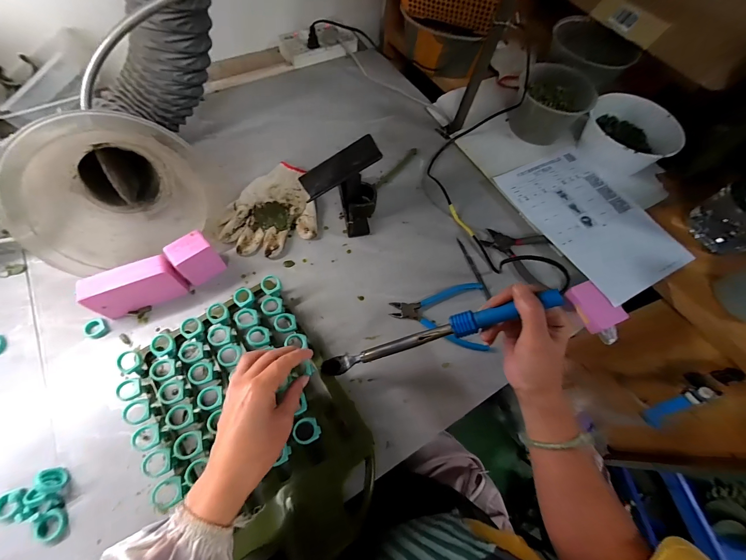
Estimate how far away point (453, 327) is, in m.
0.352
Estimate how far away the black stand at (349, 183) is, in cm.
51.0
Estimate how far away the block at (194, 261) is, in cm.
46.4
